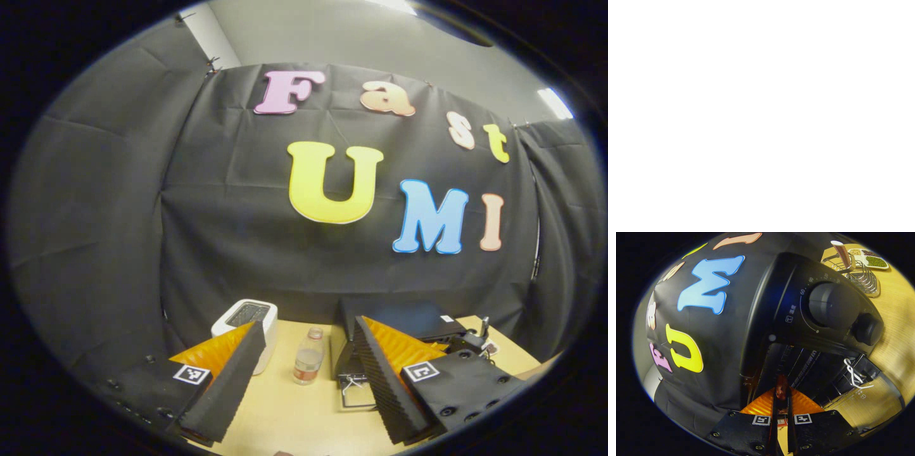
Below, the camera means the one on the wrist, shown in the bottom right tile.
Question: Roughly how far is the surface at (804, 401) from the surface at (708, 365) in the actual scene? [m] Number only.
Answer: 0.53

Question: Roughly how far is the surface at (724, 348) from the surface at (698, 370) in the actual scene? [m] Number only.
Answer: 0.25

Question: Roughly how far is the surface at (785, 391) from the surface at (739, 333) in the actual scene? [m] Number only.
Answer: 0.36

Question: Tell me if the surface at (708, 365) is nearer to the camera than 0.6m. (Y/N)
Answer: Y

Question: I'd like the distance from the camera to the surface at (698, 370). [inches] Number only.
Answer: 18

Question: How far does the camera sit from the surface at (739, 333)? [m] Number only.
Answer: 0.42

